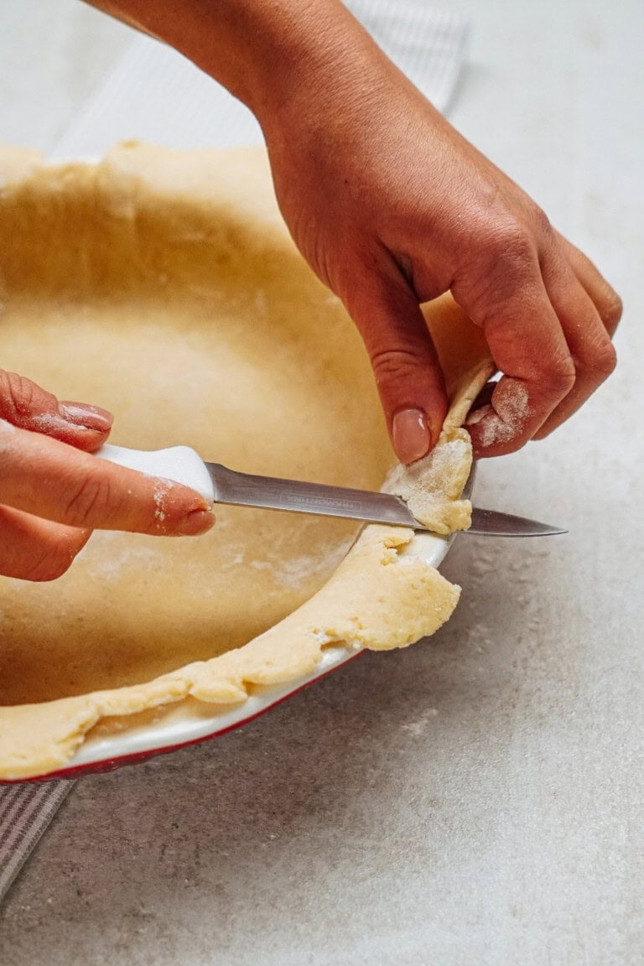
Input: Range to the paring knife located at (300, 494)? A rough figure will do.
Output: About 45 cm.
Input: Guess how far the white knife handle located at (164, 464) is from the lens. A rough figure will do.
Output: About 44 cm.
